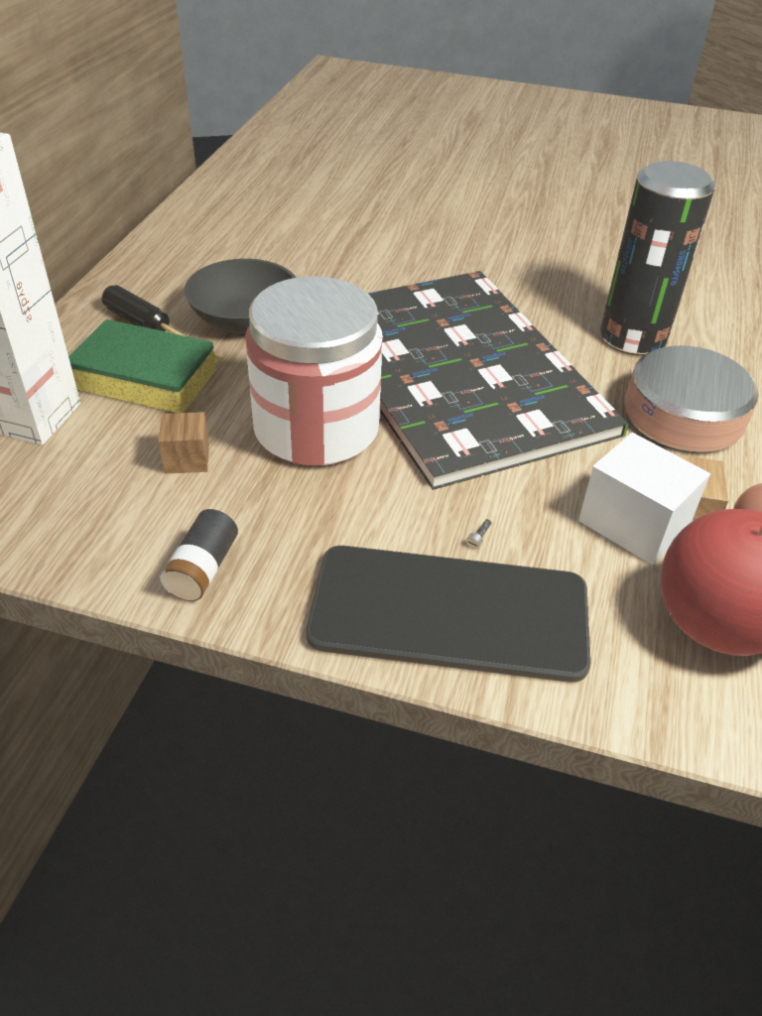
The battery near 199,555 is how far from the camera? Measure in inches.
Around 19.3in
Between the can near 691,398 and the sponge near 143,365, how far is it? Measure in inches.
Around 14.8in
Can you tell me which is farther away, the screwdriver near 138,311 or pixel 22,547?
The screwdriver near 138,311
